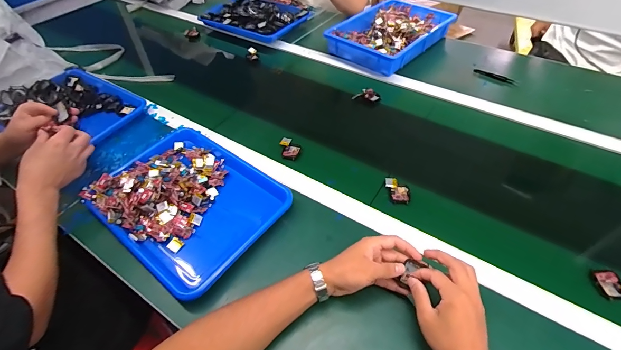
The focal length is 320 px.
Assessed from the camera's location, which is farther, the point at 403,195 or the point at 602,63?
the point at 602,63

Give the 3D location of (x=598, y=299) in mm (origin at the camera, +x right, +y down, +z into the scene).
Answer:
(421, 182, 471)

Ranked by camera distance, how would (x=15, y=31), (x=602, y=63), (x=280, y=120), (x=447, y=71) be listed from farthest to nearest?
(x=447, y=71)
(x=280, y=120)
(x=602, y=63)
(x=15, y=31)

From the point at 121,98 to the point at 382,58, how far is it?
0.668 meters

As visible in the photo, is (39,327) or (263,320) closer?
(263,320)

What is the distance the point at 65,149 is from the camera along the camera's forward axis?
0.546 metres

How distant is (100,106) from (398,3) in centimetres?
91.2

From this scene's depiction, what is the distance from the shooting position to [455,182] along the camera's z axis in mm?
816

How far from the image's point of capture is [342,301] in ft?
1.565

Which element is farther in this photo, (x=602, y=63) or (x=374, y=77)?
(x=602, y=63)

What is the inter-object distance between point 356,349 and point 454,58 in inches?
95.94

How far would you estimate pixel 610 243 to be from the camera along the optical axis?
0.800 metres

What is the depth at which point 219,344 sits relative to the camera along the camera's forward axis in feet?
1.266

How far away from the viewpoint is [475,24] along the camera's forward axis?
221.4cm

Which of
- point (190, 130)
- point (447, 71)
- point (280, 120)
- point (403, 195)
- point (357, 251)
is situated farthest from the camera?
point (447, 71)

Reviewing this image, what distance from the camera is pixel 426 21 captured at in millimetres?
1001

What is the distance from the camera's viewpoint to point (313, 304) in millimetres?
457

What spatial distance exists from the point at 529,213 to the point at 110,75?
4.666 ft

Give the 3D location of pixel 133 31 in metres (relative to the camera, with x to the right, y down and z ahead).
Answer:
(-0.755, -0.609, 1.370)

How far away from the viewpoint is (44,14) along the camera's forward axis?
1.462 m

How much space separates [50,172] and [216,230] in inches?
11.21

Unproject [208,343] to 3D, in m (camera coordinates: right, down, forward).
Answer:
(-0.121, 0.201, 0.383)

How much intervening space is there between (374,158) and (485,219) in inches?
14.28
